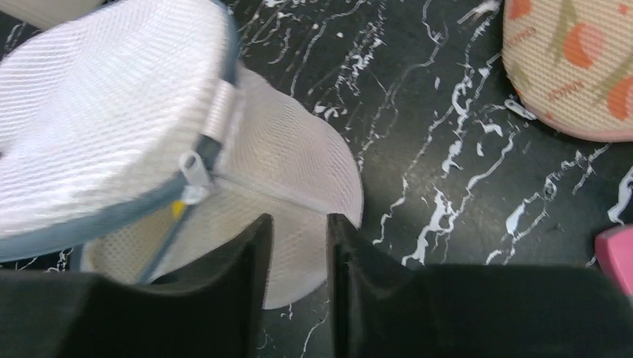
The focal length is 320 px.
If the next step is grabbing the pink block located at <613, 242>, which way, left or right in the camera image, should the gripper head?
right
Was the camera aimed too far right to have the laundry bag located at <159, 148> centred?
yes
